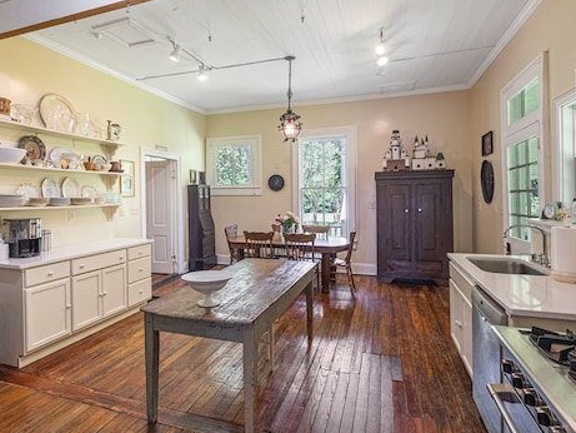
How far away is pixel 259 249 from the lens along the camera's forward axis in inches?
189

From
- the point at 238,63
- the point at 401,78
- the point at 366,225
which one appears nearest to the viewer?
the point at 238,63

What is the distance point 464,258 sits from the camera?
3122mm

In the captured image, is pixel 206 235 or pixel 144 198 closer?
pixel 144 198

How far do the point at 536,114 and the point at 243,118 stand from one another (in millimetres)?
4711

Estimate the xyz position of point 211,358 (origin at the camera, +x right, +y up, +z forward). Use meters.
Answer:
(-0.69, -1.24, 3.08)

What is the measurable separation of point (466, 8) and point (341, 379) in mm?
3415

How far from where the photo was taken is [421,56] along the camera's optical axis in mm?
4380

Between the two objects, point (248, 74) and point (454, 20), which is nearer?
point (454, 20)

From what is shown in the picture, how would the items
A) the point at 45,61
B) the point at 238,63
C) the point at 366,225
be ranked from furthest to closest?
the point at 366,225 > the point at 238,63 > the point at 45,61

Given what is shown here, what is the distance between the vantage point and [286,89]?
559 centimetres

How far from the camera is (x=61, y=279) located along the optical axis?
3.00m

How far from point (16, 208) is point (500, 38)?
17.1 feet

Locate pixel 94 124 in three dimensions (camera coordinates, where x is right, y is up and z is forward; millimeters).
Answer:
(-2382, 1126, 3996)

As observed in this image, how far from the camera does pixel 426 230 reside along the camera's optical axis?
5456 mm

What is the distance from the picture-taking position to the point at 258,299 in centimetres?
227

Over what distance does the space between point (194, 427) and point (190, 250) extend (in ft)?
14.0

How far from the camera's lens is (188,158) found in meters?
6.21

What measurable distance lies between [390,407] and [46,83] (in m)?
4.31

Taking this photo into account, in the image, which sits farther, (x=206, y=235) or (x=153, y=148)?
(x=206, y=235)

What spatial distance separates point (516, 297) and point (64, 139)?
4223 mm

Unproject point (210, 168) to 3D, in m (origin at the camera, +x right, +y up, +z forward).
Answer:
(-1.60, 0.98, 6.88)

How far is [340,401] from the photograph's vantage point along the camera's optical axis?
251 centimetres
